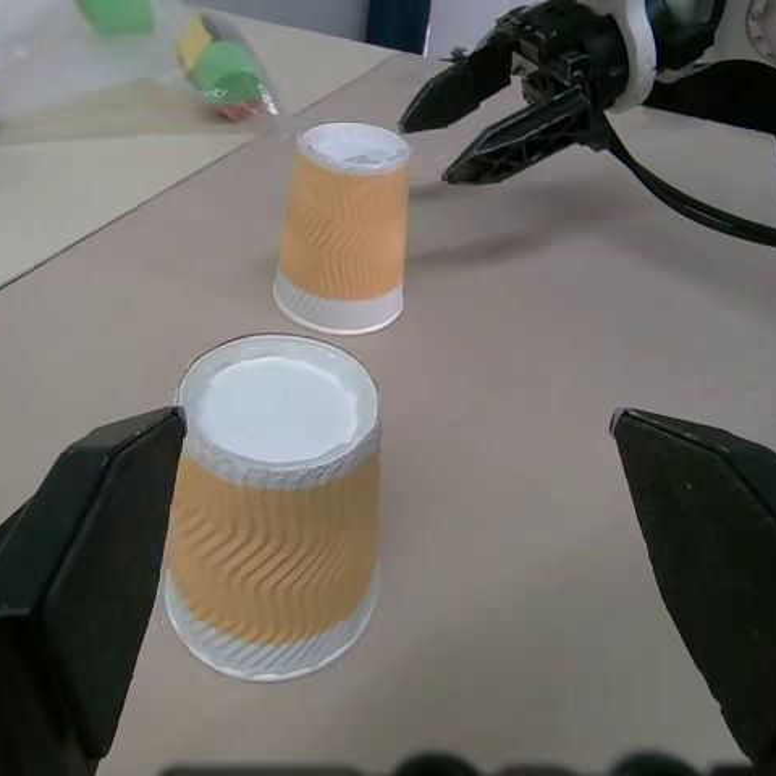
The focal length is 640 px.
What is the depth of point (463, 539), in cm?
23.0
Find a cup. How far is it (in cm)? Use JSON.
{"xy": [274, 534], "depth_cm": 15.7}
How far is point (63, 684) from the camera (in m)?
0.062
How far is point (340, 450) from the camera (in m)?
0.153
